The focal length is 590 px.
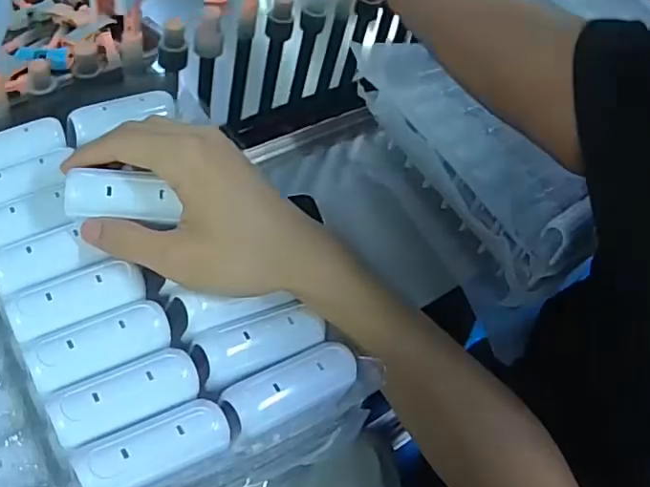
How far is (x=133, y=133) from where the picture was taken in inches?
11.92

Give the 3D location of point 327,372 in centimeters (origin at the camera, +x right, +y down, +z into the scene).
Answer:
(0.2, 6.7, 30.6)

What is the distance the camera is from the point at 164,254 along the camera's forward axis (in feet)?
0.946

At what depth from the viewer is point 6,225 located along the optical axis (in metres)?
0.300

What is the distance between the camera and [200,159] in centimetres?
28.9

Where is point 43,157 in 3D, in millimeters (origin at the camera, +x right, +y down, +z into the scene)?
(-172, -55, 332)

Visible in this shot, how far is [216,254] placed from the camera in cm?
29.3

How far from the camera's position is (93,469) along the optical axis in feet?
0.750

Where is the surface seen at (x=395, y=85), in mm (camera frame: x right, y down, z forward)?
(81, -169, 618)

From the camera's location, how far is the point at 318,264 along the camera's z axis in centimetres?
31.6

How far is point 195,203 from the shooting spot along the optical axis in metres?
0.289

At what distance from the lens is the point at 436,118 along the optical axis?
0.596 metres
